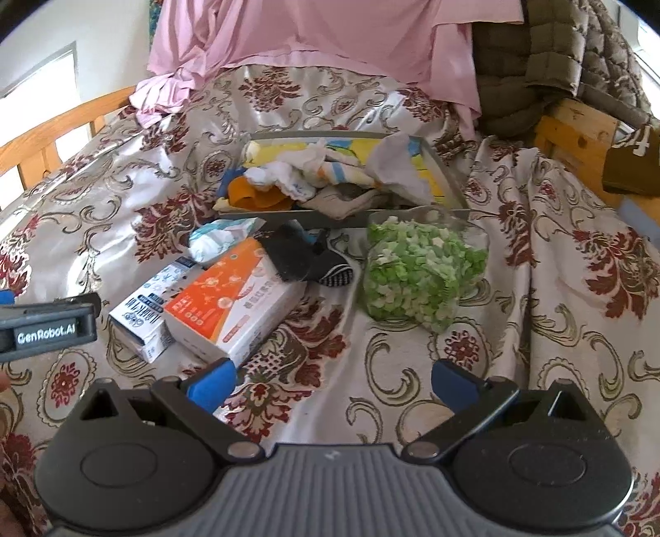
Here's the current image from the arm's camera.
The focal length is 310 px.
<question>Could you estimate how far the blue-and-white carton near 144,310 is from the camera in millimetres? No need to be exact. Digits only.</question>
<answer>244</answer>
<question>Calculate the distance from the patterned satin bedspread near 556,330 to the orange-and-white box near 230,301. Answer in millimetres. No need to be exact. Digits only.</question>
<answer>308</answer>
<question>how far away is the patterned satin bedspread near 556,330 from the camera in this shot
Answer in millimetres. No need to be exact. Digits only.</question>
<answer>238</answer>
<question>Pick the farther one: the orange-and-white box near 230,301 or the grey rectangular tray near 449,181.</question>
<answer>grey rectangular tray</answer>
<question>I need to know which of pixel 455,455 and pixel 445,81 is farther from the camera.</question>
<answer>pixel 445,81</answer>
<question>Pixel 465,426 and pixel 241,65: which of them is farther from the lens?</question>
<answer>pixel 241,65</answer>
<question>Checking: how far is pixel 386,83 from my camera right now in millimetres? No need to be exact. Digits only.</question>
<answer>611</answer>
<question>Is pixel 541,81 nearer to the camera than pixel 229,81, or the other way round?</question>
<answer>pixel 541,81</answer>
